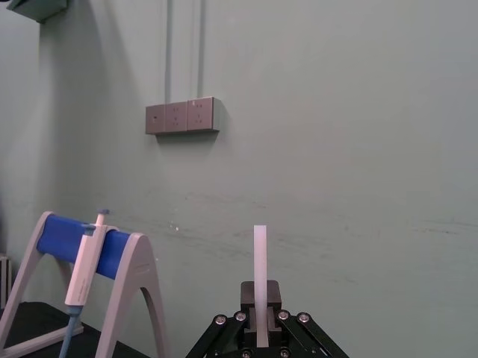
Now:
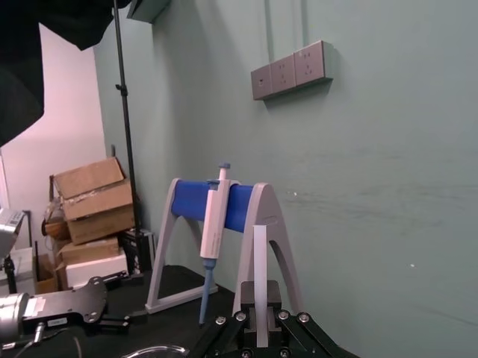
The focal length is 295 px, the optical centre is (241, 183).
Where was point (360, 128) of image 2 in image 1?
[237, 178]
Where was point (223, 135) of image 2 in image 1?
[110, 161]
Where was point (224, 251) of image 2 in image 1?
[97, 282]
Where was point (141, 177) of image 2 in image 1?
[2, 190]
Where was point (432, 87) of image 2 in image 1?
[292, 156]
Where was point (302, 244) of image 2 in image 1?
[178, 278]
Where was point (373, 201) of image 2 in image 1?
[243, 243]
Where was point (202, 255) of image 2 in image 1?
[67, 302]
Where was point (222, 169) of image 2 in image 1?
[100, 214]
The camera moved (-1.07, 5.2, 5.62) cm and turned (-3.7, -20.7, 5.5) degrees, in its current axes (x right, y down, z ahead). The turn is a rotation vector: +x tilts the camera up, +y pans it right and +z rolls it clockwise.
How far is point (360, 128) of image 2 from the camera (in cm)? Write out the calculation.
Same point in image 1: (237, 178)
Lens distortion: small
With the camera's turn undone = (237, 178) rotated by (3.7, 20.7, -5.5) degrees = (346, 153)
Parallax in y = 153 - 128 = 25 px
Pixels from centre = 153 - 183 = -30 px
Depth = (focal length * move down - pixels from centre * move ahead) / parallax = (295 * 5.2 - (-30) * 5.62) / 25 = (1534 - (-168.6)) / 25 = 1702.6 / 25 = 68.1 cm
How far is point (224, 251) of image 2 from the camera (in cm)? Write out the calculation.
Same point in image 1: (97, 282)
Lens distortion: small
With the camera's turn undone = (97, 282) rotated by (3.7, 20.7, -5.5) degrees = (223, 260)
Parallax in y = 260 - 251 = 9 px, too small to triangulate
Estimated depth ~ 116.2 cm
